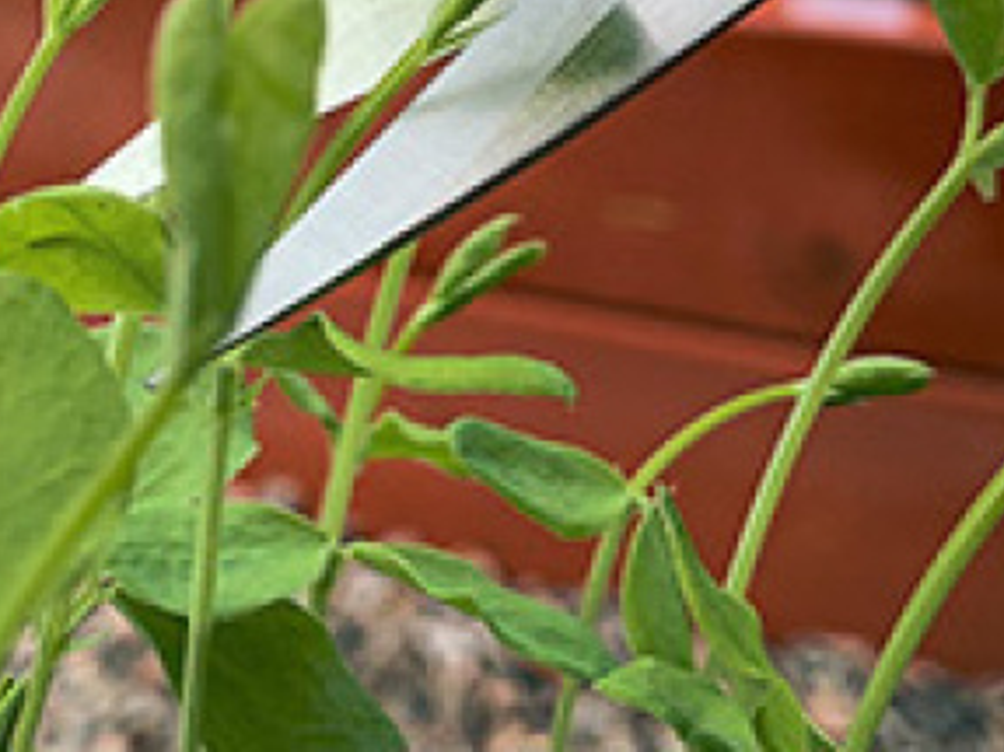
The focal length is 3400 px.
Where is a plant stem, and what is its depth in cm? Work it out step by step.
Pixel: (848, 344)
Opposite edges: (729, 589), (984, 89)
Size in pixels = sqrt((984 - 729)**2 + (589 - 89)**2) = 561 px
Physical size ~ 4.7 cm
Depth = focal length * physical size / size in pixels = 3400 * 4.7 / 561 = 28.5 cm
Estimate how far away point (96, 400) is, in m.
0.21
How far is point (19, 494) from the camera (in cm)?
20.8
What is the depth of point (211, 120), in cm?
18.9
